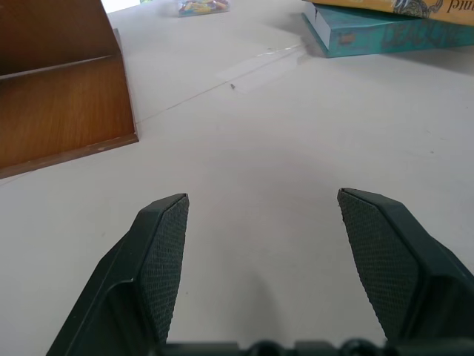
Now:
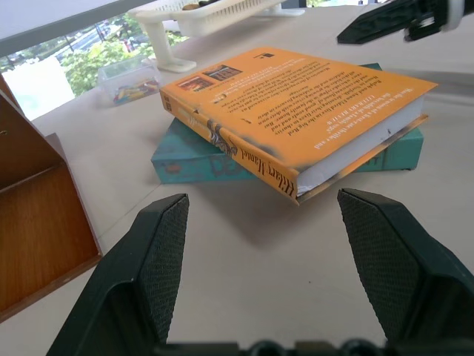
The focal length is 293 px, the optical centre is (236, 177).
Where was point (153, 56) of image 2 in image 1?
out of view
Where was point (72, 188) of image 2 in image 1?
[123, 75]
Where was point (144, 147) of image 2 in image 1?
[200, 56]
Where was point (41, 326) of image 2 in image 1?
[71, 177]
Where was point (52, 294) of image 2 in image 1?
[86, 156]
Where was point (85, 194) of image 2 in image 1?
[134, 84]
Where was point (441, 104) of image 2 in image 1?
out of view
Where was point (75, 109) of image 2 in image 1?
[141, 13]
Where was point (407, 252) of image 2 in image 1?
on the gripper
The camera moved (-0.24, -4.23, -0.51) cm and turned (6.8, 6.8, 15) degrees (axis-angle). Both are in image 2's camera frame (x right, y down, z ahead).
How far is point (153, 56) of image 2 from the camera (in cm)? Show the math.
Same point in image 1: out of view, so can't triangulate
Depth ≈ 56.3 cm
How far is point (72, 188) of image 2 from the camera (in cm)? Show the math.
Same point in image 1: (123, 75)
Lens distortion: small
Without the rotation = (123, 75) rotated by (-6.8, -6.8, -15) degrees = (66, 145)
Shift in y = 145 - 188 = -43 px
Pixels from centre = 145 - 177 = -32 px
Depth = (focal length · move down - pixels from centre · move ahead) / shift = (293 · (-4.23) - (-32) · (-0.51)) / (-43) = (-1239.39 - 16.32) / (-43) = -1255.71 / (-43) = 29.2 cm
